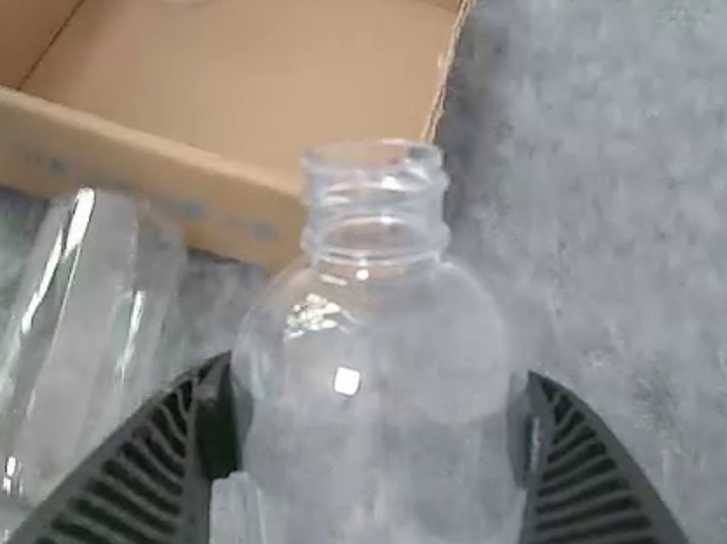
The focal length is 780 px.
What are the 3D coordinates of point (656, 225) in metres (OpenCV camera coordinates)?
(0.112, -0.018, 0.300)

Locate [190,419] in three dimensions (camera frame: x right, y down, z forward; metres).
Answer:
(-0.025, 0.021, 0.114)

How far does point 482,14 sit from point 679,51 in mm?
89

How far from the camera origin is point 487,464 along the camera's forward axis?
0.119m

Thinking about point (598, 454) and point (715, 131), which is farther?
point (715, 131)

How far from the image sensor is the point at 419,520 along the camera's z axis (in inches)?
4.68

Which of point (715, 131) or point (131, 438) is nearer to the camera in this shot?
point (131, 438)

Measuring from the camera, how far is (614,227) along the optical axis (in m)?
0.298

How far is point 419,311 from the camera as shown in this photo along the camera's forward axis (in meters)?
0.118

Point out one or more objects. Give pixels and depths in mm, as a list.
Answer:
- uncapped bottle (372,319): 117 mm

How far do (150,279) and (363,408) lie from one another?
0.173m

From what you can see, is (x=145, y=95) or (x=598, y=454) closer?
(x=598, y=454)

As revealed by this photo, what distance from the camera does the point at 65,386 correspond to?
0.250 meters

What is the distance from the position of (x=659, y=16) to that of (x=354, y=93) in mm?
152

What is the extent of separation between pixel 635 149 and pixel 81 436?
23.3 centimetres

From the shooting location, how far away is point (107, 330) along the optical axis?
260 mm

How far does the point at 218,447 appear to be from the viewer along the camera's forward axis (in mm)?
118

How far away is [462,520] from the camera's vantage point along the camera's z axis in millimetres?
120
